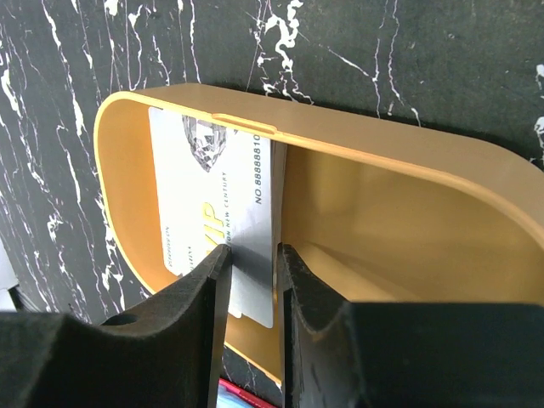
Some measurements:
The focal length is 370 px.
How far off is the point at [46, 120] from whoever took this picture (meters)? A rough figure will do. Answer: Looks like 0.31 m.
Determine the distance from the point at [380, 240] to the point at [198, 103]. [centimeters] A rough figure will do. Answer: 8 cm or so.
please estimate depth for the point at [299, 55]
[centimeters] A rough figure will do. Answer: That's 14 cm.
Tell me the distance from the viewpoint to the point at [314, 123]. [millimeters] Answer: Its depth is about 109 mm.
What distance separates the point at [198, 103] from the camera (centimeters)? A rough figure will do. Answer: I'd estimate 13 cm.
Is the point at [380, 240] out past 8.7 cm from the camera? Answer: yes
